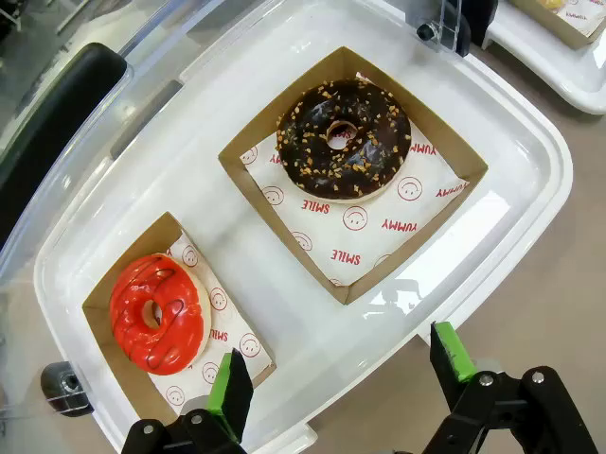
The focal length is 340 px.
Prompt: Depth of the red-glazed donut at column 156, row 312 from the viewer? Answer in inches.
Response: 10.0in

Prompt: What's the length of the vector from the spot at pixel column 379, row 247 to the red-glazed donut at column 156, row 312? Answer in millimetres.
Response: 180mm

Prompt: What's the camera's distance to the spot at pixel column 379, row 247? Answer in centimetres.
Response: 23.5cm

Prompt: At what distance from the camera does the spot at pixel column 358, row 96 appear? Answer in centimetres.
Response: 23.1cm

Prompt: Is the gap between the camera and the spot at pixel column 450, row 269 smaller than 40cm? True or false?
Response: true

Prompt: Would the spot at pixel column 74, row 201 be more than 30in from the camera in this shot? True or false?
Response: false

